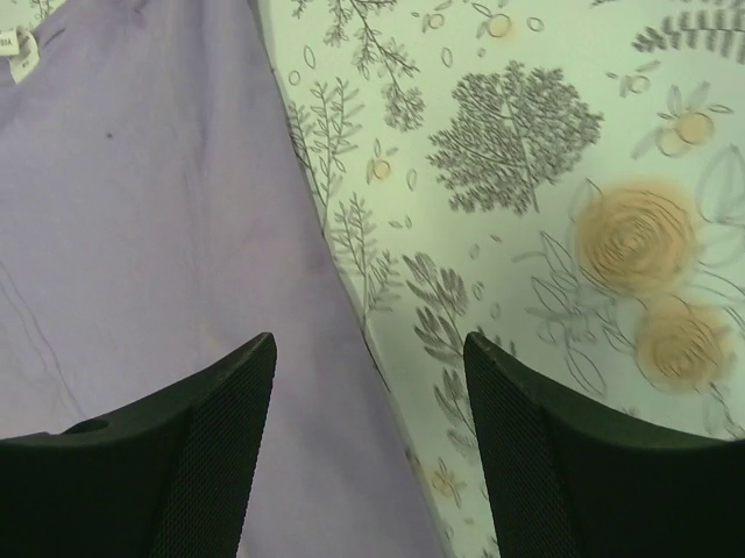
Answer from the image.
**How far are you from the white label near (25,63)? Measure from the fingertips. Measure in cm. Reply in plain English.**
Distance from the fingertips to the white label near (25,63): 27.6 cm.

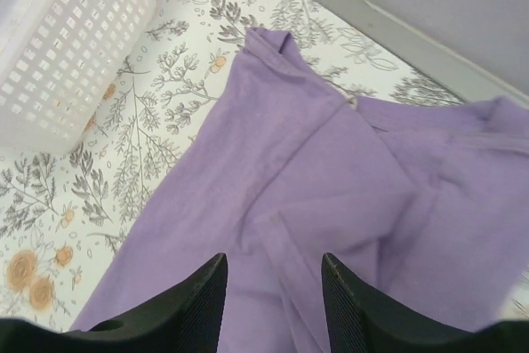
**How far are you from the t-shirt near (435,202)? Measure from the fingertips. Measure in cm. Tell me briefly.**
Distance from the fingertips to the t-shirt near (435,202): 11.5 cm.

